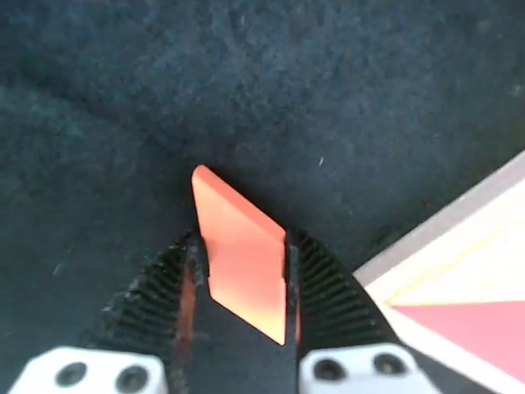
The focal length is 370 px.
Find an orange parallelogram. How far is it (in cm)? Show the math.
Pixel: (237, 251)
Edge pixels: (208, 260), (285, 247)
Apparent size = sqrt((285 - 208)^2 + (260 - 247)^2) = 78 px
Actual size: about 2.5 cm
Depth = focal length * actual size / apparent size = 370 * 2.5 / 78 = 11.9 cm
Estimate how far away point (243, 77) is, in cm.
9.1
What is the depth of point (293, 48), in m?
0.09
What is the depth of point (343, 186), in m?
0.11
